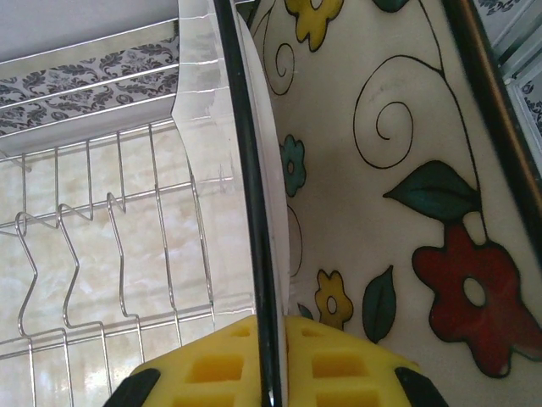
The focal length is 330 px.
Give me the depth of the flowered plate near (381, 213). Give it in mm. Answer: 125
What's the depth of pixel (540, 276) in this frame (mm)? Answer: 71
So how far away from us is pixel (406, 227) in this picture (mm)? Answer: 113
does pixel (471, 139) exceed 100 mm in distance from the camera Answer: Nope
What's the distance from my viewpoint to pixel (437, 138) (mm)? Answer: 94
Between pixel (30, 279) and pixel (417, 24), what's closest to the camera? Answer: pixel (417, 24)
Tell me the distance between the camera and pixel (454, 136). Give it in mm. Answer: 88
